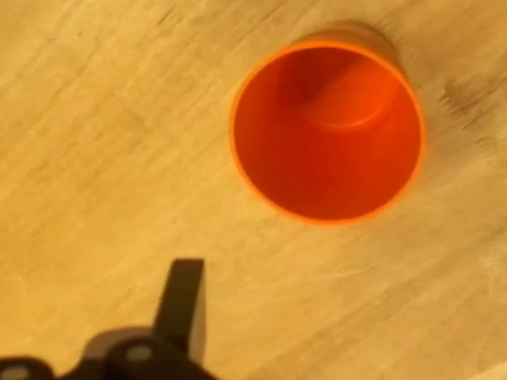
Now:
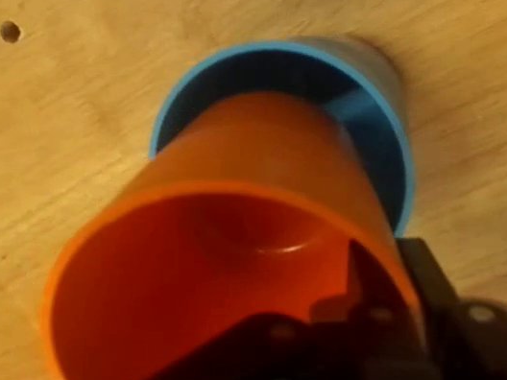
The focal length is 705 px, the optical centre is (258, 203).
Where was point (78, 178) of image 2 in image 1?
out of view
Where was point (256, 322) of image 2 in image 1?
on the gripper
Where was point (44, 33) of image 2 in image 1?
out of view
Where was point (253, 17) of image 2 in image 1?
out of view
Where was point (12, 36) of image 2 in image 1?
out of view
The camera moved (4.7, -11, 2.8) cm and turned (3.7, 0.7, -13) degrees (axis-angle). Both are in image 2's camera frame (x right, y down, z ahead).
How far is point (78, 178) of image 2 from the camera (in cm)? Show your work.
Match in image 1: out of view, so can't triangulate
Depth by eye ≈ 31.7 cm
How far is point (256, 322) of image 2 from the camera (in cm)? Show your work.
Match in image 1: it moves with the camera, so can't triangulate
Depth by eye ≈ 12.2 cm
